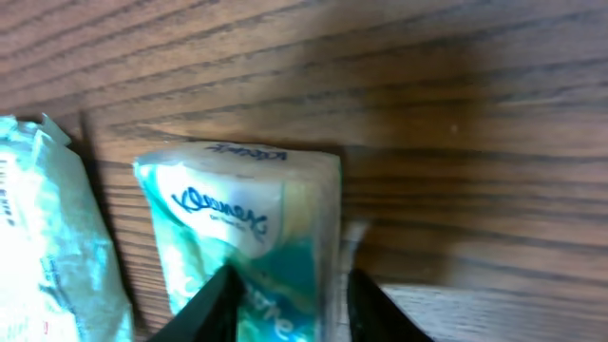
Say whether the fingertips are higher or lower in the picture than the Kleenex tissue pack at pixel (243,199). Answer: lower
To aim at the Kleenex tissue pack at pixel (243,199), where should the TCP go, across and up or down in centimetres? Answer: 1.4 left; 3.3 up
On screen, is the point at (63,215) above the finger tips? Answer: yes
